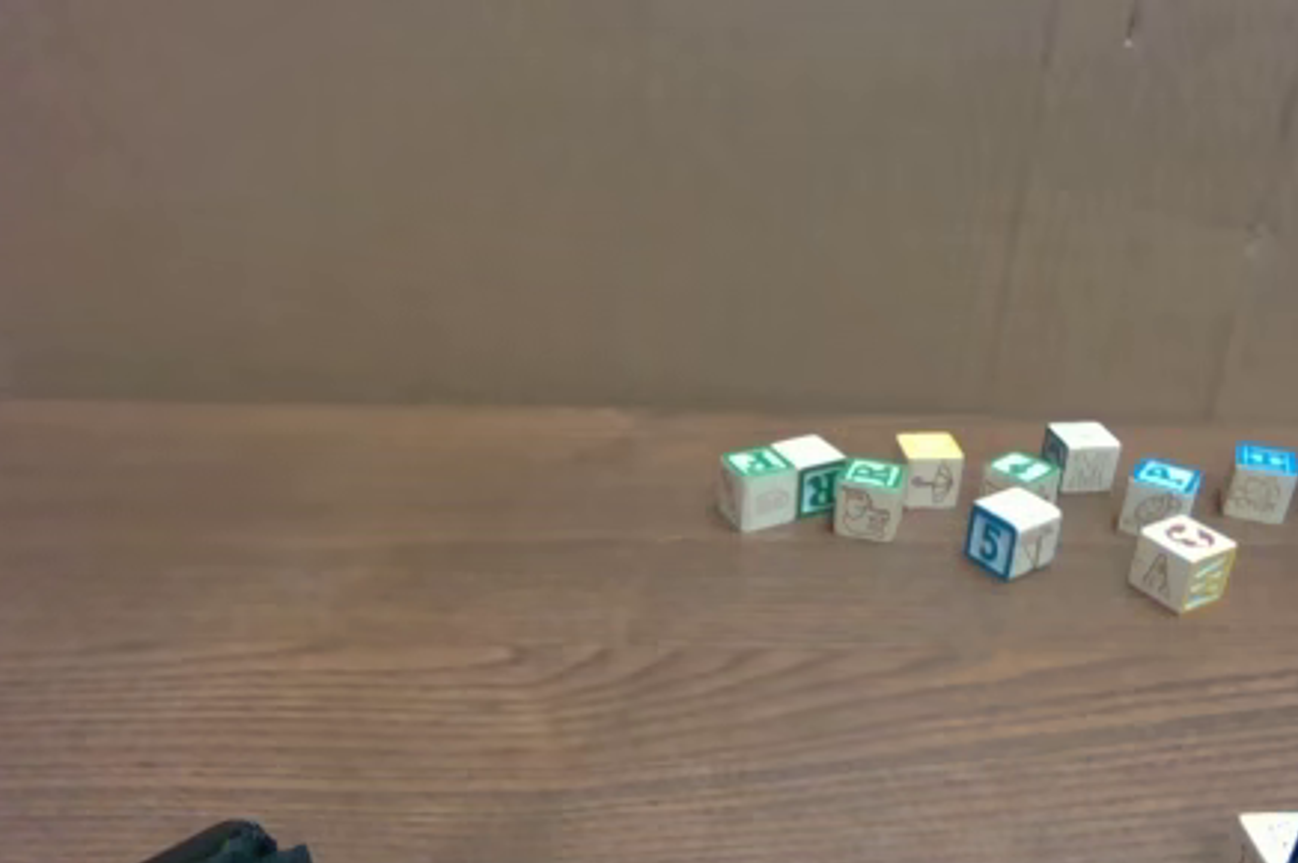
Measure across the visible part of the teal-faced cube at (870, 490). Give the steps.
Physical span ~ 4.0 cm
Endpoints: (866, 540), (874, 460)
Span in the image = sqrt((874 - 866)**2 + (540 - 460)**2) = 80 px
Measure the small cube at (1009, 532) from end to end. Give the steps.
Physical span ~ 4.4 cm
Endpoints: (970, 513), (1053, 554)
Span in the image = sqrt((1053 - 970)**2 + (554 - 513)**2) = 93 px
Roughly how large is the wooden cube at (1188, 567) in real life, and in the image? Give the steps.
Physical span ~ 4.2 cm
Endpoints: (1139, 543), (1224, 585)
Span in the image = sqrt((1224 - 1139)**2 + (585 - 543)**2) = 95 px
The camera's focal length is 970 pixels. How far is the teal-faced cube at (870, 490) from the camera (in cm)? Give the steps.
Depth = focal length * physical span / span in the image = 970 * 4.0 / 80 = 48.5 cm
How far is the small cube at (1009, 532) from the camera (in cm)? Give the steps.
Depth = focal length * physical span / span in the image = 970 * 4.4 / 93 = 45.9 cm
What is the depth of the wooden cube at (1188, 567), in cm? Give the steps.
Depth = focal length * physical span / span in the image = 970 * 4.2 / 95 = 42.9 cm
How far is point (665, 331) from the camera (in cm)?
61.6
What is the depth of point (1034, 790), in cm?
34.1
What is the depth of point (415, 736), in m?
0.354
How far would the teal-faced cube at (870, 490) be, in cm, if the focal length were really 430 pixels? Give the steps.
Depth = focal length * physical span / span in the image = 430 * 4.0 / 80 = 21.5 cm
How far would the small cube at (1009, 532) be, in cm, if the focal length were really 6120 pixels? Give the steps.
Depth = focal length * physical span / span in the image = 6120 * 4.4 / 93 = 289.5 cm
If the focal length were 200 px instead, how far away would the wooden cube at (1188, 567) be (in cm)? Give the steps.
Depth = focal length * physical span / span in the image = 200 * 4.2 / 95 = 8.8 cm
